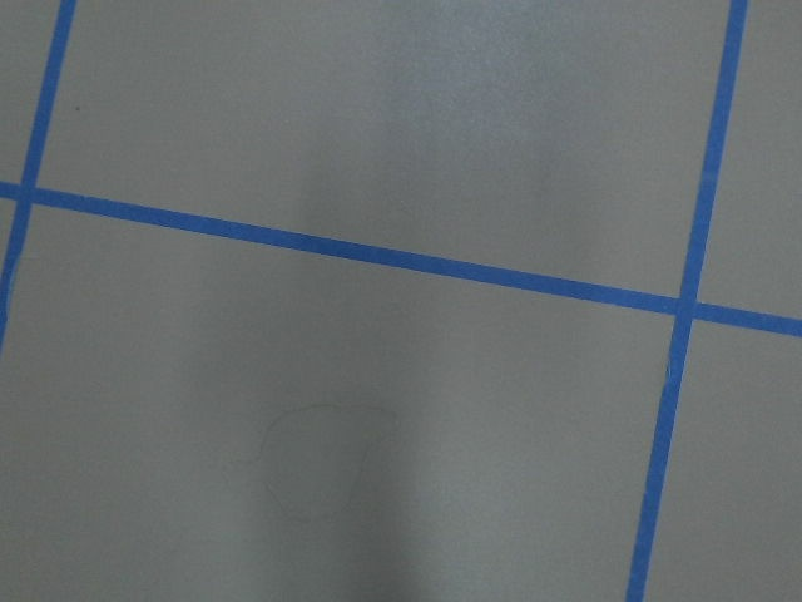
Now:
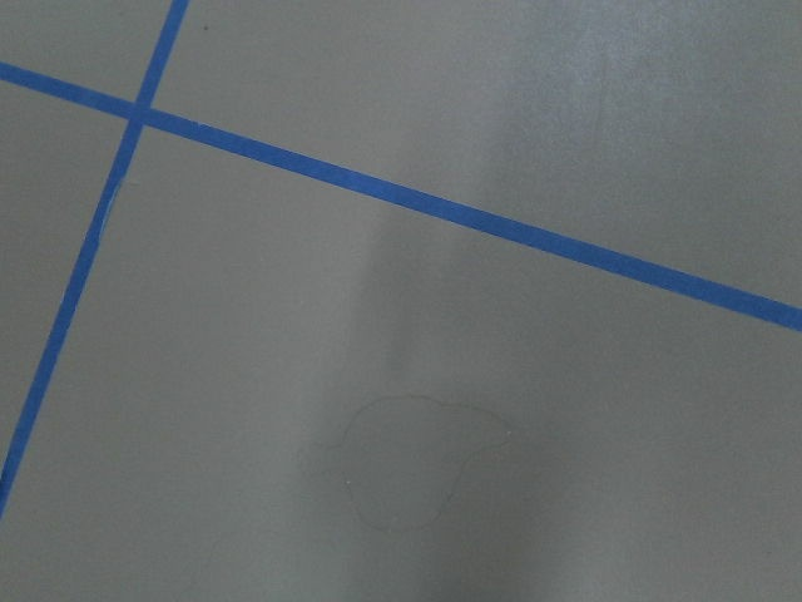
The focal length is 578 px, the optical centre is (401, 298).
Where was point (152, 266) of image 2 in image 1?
[62, 331]
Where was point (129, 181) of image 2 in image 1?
[27, 256]
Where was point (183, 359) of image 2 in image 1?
[106, 409]
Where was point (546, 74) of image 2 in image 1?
[385, 120]
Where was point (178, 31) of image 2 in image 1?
[51, 114]
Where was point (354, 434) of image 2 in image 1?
[269, 447]
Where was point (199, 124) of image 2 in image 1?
[86, 197]
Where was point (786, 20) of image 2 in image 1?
[566, 57]
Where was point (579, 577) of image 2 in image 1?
[471, 528]
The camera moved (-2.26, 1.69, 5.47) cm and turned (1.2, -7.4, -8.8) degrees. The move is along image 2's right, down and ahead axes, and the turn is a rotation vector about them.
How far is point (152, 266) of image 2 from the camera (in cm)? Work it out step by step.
Match in image 1: (62, 331)
Lens distortion: small
With the camera's turn undone = (62, 331) rotated by (-1.2, 7.4, 8.8) degrees = (154, 297)
Shift in y = 297 − 266 = 31 px
Pixels from centre = 297 − 298 = -1 px
Depth = (focal length × move down − pixels from centre × move ahead) / shift = (578 × 1.69 − (-1) × 5.47) / 31 = (976.82 − (-5.47)) / 31 = 982.29 / 31 = 31.7 cm
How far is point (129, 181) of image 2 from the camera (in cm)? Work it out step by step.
Match in image 1: (27, 256)
Lens distortion: small
With the camera's turn undone = (27, 256) rotated by (-1.2, 7.4, 8.8) degrees = (135, 223)
Shift in y = 223 − 181 = 42 px
Pixels from centre = 223 − 298 = -75 px
Depth = (focal length × move down − pixels from centre × move ahead) / shift = (578 × 1.69 − (-75) × 5.47) / 42 = (976.82 − (-410.25)) / 42 = 1387.07 / 42 = 33.0 cm
